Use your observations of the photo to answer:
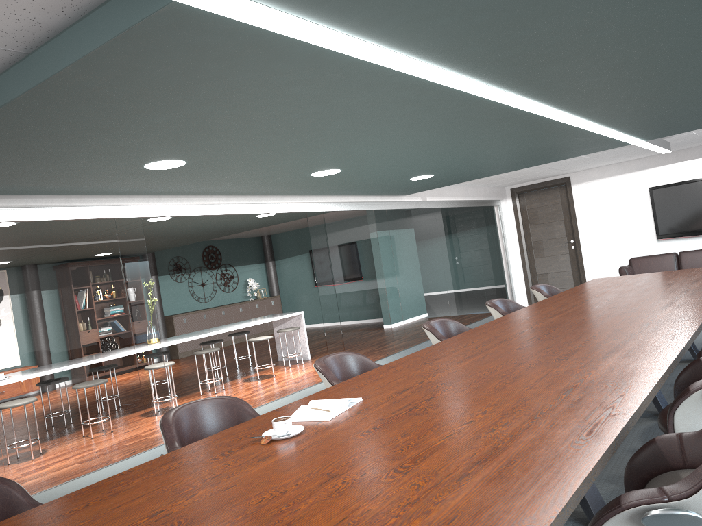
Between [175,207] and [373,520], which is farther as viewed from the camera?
[175,207]

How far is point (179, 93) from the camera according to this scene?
2430 millimetres

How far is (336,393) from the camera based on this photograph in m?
2.64

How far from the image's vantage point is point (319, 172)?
4.92 meters

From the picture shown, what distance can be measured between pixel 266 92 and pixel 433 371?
1447 mm

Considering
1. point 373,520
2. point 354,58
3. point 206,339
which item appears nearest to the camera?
point 373,520

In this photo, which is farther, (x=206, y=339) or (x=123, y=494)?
(x=206, y=339)

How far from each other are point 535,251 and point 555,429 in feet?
30.4

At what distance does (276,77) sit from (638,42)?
5.30 feet

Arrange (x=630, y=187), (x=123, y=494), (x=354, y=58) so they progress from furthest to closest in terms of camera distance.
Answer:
(x=630, y=187), (x=354, y=58), (x=123, y=494)

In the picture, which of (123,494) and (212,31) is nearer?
(123,494)

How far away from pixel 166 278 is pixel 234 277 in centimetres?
173

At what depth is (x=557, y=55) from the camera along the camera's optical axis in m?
2.71

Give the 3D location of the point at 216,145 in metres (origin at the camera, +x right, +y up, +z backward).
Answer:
(-0.76, 0.66, -3.43)

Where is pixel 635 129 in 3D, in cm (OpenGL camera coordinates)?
(246, 116, -527)

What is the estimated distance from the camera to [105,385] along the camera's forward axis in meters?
4.41

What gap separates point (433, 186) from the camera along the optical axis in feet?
24.1

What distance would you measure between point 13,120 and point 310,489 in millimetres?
1929

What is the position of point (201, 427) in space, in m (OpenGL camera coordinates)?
(-0.65, -0.71, -2.63)

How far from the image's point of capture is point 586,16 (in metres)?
2.27

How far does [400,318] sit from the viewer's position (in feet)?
25.1

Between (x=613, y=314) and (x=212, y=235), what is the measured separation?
6995 millimetres

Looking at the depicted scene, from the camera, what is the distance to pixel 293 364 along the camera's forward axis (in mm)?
8454
